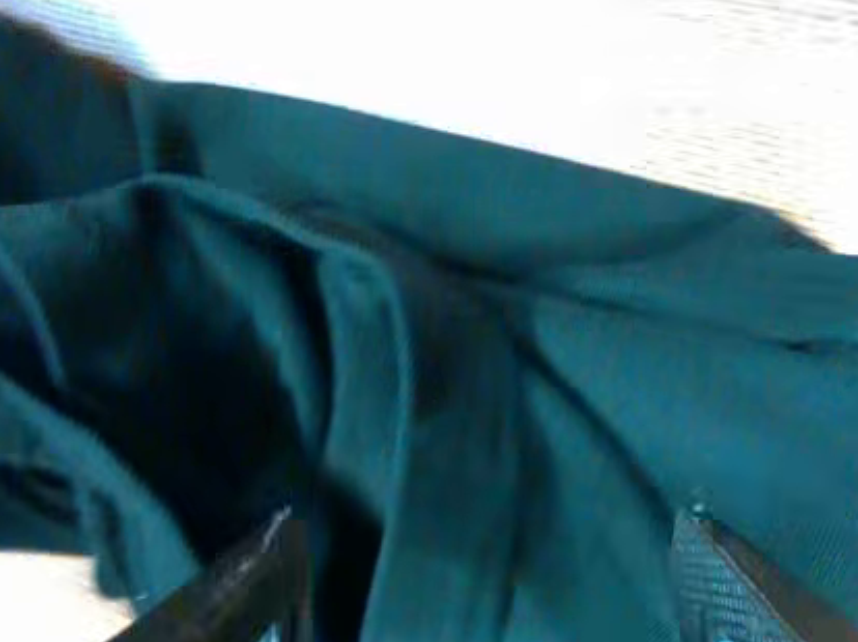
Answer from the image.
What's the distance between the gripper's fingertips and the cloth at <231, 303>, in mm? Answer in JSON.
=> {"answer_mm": 85}
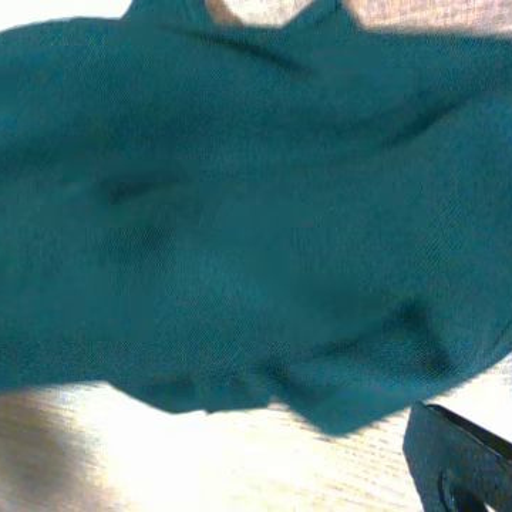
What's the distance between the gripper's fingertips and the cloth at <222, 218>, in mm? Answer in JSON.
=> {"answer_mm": 105}
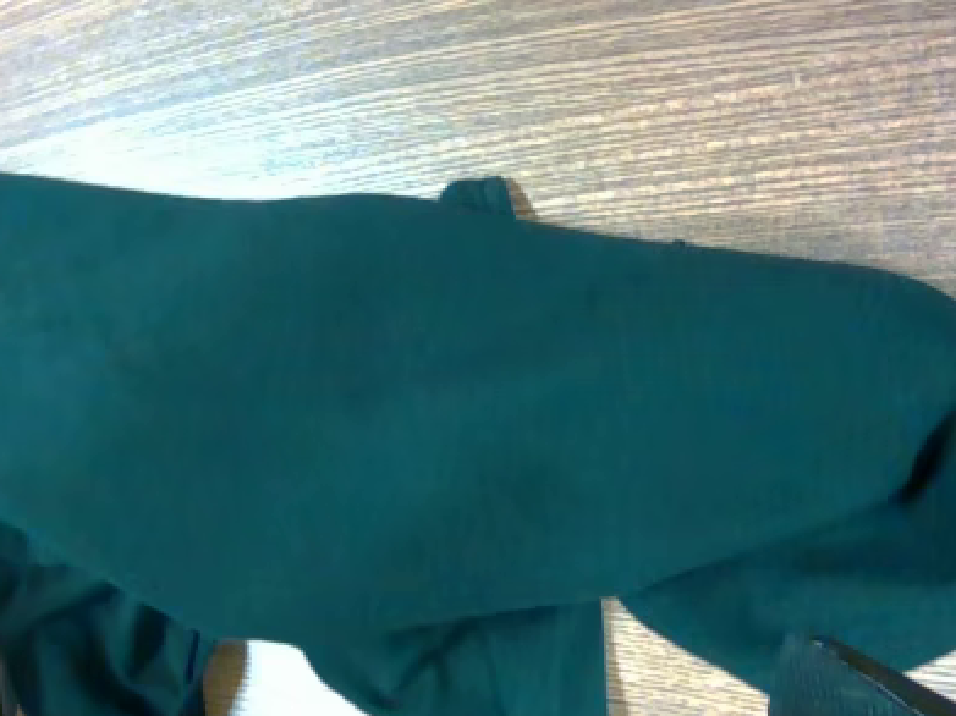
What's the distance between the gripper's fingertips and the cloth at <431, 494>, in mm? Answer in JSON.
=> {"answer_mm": 160}
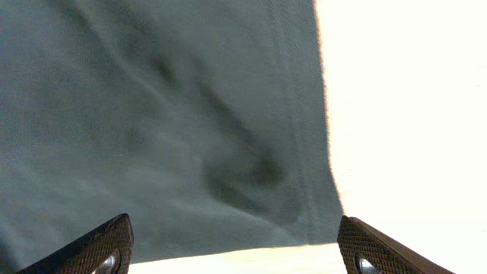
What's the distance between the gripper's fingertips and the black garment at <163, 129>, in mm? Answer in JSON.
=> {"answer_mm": 69}
